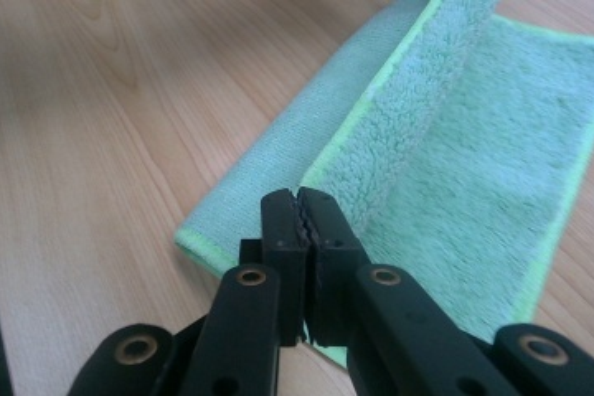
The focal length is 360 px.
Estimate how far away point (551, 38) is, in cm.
23.3
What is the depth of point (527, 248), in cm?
16.4
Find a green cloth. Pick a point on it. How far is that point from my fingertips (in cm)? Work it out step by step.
Where the fingertips would meet: pixel (291, 218), depth ≈ 11.2 cm
Green cloth: pixel (438, 127), depth ≈ 19.9 cm
Forward = object depth - fingertip depth = 19.9 - 11.2 = 8.7 cm
Right of the fingertips ≈ 8.8 cm
Down from the fingertips ≈ -4.5 cm
Total distance = √(forward² + right² + down²) = √(8.7² + 8.8² + (-4.5)²) = 13.2 cm
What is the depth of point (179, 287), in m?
0.158
